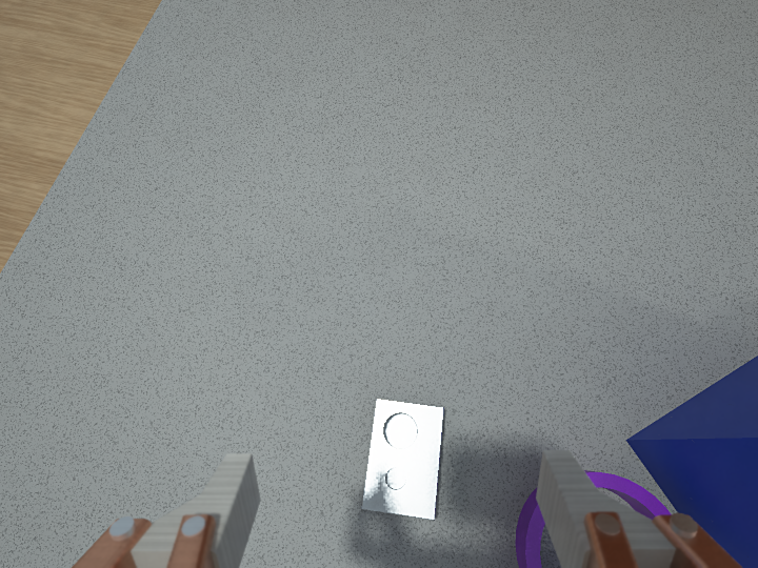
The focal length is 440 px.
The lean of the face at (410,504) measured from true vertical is 90 degrees.
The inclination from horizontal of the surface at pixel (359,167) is 0 degrees.
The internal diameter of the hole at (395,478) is 1.3 centimeters.
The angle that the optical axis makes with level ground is 70 degrees.
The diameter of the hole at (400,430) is 2.3 centimeters.
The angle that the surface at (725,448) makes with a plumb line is 0 degrees.
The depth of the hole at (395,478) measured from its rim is 0.7 centimeters.
